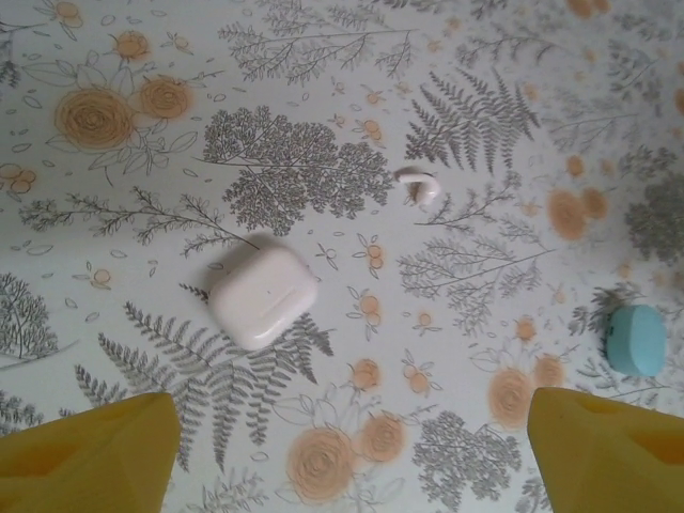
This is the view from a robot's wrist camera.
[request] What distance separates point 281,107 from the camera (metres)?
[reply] 0.287 m
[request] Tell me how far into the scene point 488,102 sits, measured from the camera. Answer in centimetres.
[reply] 36.6 cm
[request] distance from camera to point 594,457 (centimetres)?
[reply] 7.2 cm
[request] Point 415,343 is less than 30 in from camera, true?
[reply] yep
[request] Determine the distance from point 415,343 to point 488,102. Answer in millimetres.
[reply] 227 mm
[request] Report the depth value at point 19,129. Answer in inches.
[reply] 8.8 in
